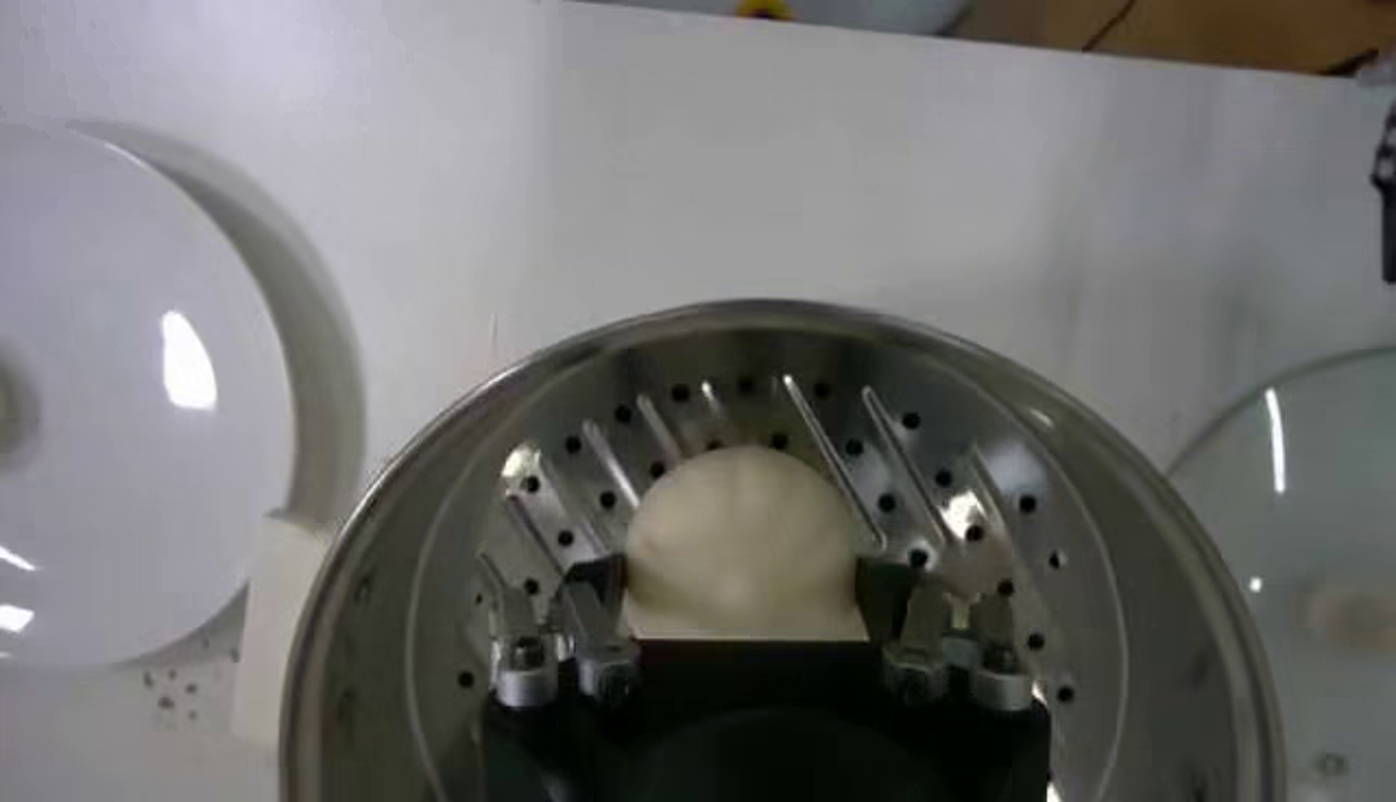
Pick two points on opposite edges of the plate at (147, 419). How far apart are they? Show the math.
Physical size ≈ 29.1 cm
Edge pixels: (147, 166), (147, 650)
Size in the image = 650 − 166 = 484 px
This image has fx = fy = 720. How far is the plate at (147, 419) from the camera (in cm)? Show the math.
Distance = focal length × physical size ÷ size in the image = 720 × 29.1 ÷ 484 = 43.3 cm
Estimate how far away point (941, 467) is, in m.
0.27
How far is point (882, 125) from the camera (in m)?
0.39
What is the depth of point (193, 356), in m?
0.42
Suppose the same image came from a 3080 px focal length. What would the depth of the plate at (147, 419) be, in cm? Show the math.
Distance = focal length × physical size ÷ size in the image = 3080 × 29.1 ÷ 484 = 185.2 cm
